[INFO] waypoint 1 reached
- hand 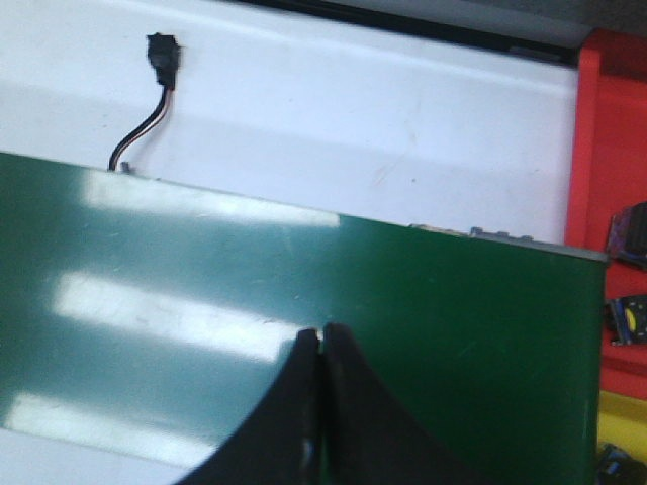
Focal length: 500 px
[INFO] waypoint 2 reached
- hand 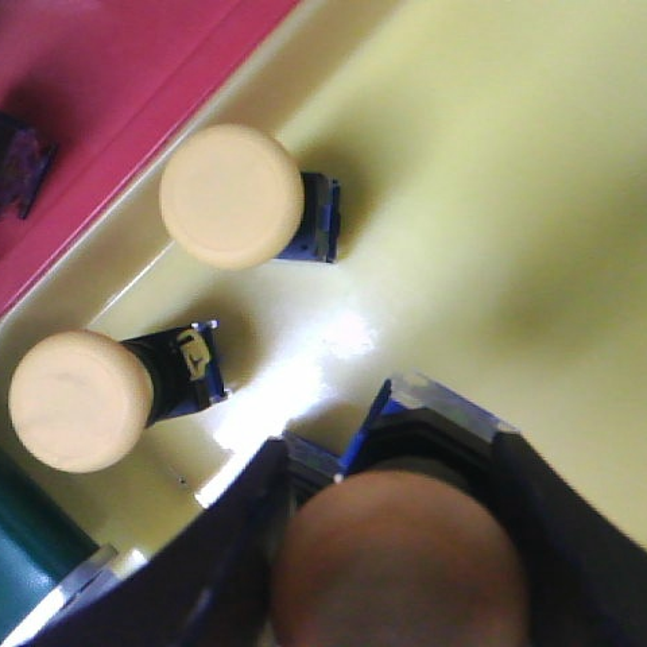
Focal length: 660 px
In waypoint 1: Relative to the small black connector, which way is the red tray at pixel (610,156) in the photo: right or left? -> right
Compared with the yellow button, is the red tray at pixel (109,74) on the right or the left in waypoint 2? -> left
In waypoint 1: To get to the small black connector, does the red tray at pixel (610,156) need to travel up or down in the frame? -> up
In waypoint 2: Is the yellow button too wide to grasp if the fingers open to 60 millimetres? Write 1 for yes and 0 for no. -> 0
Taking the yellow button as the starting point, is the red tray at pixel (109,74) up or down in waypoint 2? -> up
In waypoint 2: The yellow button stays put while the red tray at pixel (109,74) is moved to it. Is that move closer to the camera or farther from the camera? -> closer
